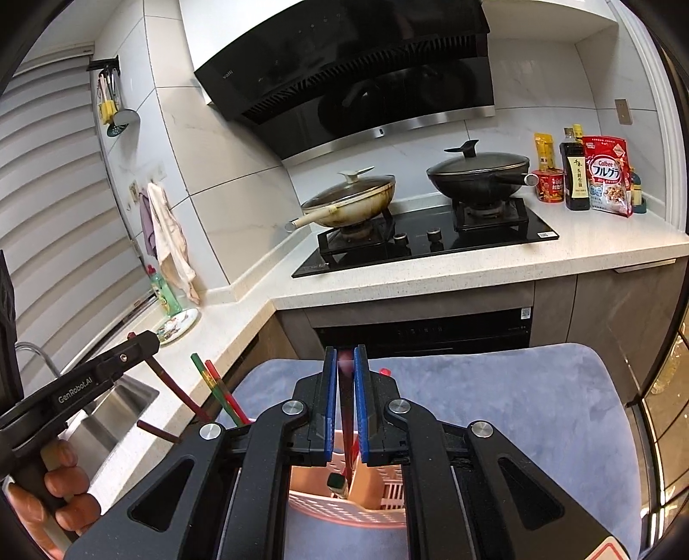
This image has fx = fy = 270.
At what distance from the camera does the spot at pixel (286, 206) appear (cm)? 109.3
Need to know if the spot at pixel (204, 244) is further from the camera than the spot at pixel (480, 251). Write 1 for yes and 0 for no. 1
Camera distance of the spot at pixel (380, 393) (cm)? 8.8
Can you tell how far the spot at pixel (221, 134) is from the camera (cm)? 75.1
